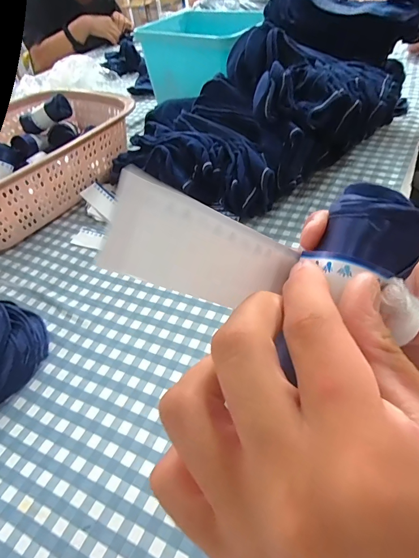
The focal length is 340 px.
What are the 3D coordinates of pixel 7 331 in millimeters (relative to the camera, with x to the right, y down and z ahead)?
(-202, 52, 342)

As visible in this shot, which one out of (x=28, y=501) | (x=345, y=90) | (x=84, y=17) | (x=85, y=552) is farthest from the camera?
(x=84, y=17)

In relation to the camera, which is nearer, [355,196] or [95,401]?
[355,196]

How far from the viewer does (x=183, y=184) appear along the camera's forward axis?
0.467 metres

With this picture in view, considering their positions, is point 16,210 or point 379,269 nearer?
point 379,269

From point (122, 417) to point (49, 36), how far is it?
145.1 cm

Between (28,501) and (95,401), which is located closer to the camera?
(28,501)

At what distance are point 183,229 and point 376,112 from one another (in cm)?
47.0

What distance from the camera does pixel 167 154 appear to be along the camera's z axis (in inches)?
18.59

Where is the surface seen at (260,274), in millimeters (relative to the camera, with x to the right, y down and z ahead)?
(23, -2, 153)

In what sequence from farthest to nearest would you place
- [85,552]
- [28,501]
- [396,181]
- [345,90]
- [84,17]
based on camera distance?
[84,17] → [396,181] → [345,90] → [28,501] → [85,552]

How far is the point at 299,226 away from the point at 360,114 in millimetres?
171

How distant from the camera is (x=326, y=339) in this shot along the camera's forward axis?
0.337ft

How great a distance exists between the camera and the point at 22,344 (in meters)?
0.347

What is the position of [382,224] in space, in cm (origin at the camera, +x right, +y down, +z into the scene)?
(6.9, -2.2, 13.7)

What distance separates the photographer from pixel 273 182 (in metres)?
0.454

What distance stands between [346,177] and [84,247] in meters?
0.417

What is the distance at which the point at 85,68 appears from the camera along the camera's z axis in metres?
0.827

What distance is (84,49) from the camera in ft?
4.198

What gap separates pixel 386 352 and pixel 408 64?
0.994m

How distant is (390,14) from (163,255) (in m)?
0.663

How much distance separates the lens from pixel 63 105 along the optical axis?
0.613 m

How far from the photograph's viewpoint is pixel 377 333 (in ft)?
0.394
